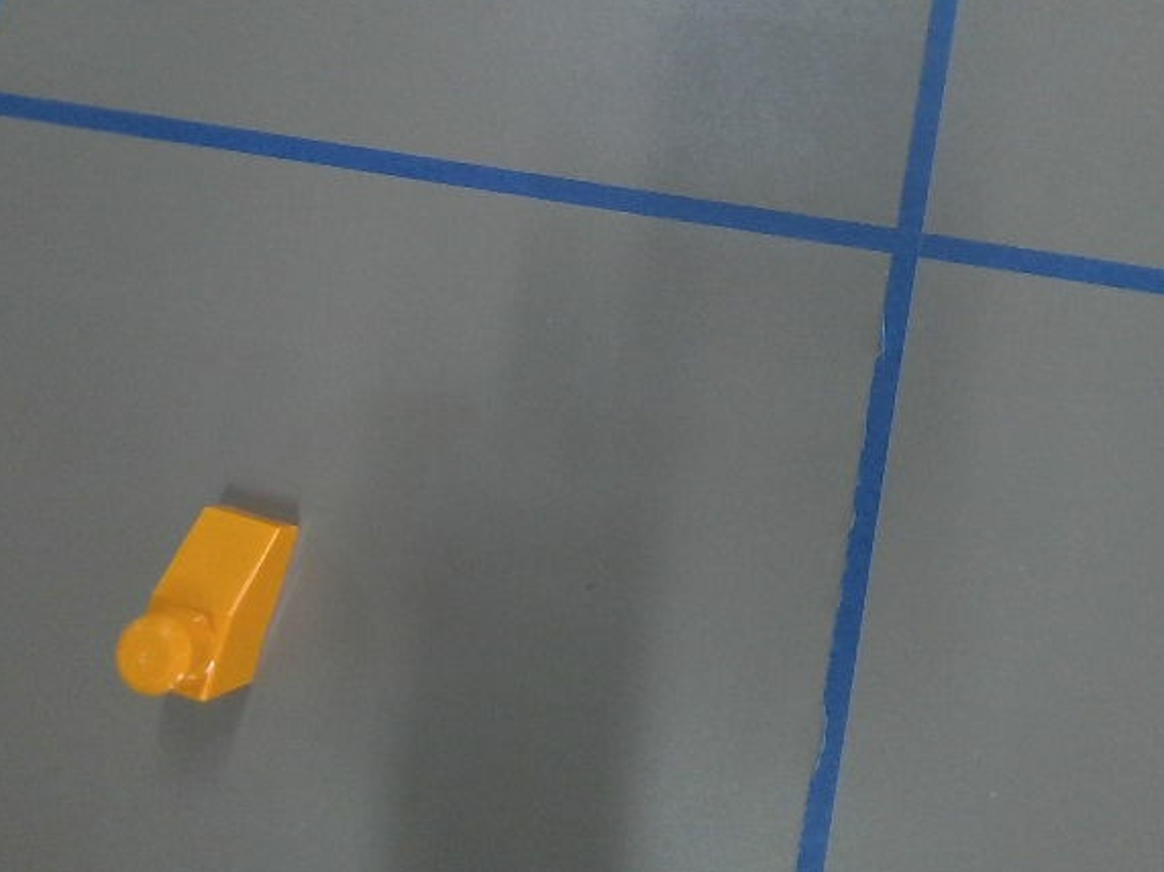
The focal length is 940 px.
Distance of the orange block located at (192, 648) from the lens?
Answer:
about 31.9 cm
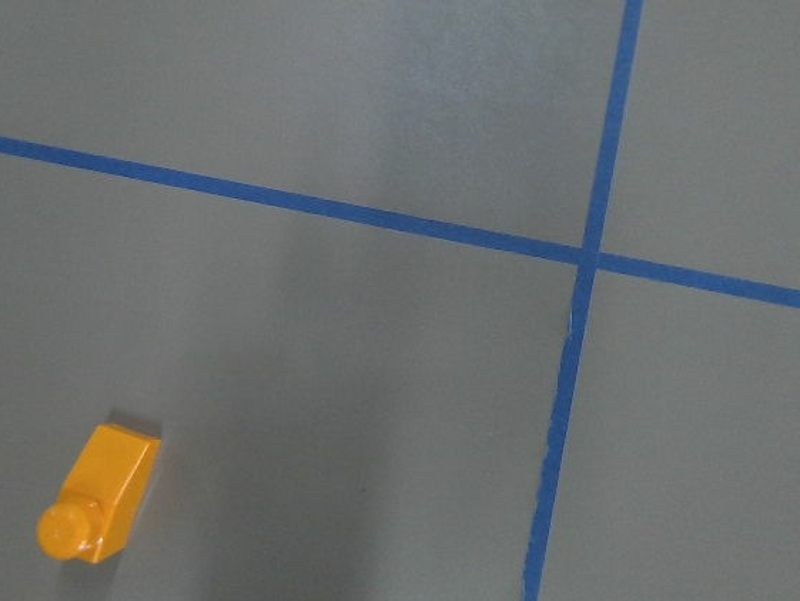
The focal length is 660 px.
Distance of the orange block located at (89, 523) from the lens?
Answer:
about 32.2 cm
